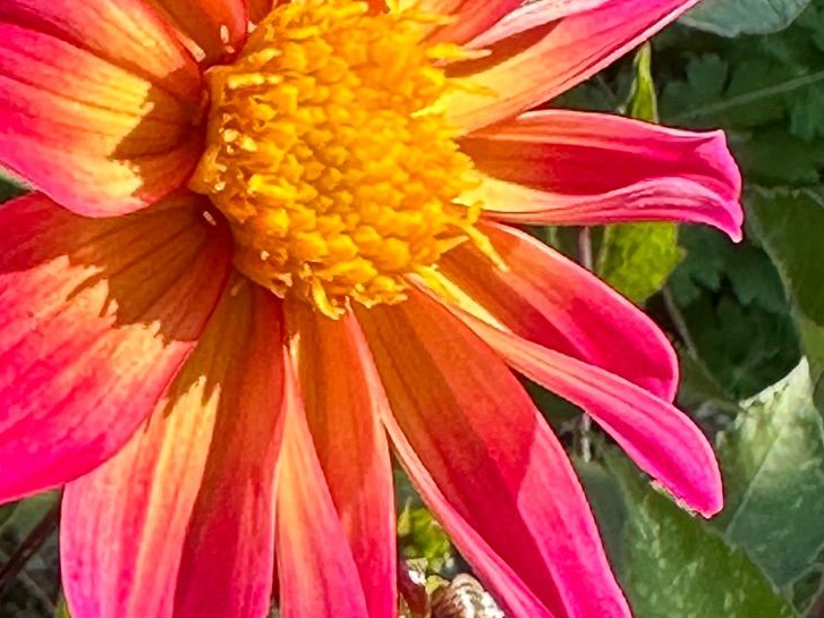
Operator: How broad is the flower disc florets at x=338, y=153? [m]
Robot: Approximately 0.021 meters.
Operator: What's the camera's distance to the flower disc florets at x=338, y=153? [m]
Robot: Approximately 0.240 meters.
Operator: Camera-to-pink dahlia flower at x=258, y=178 range? [m]
Robot: Approximately 0.238 meters.
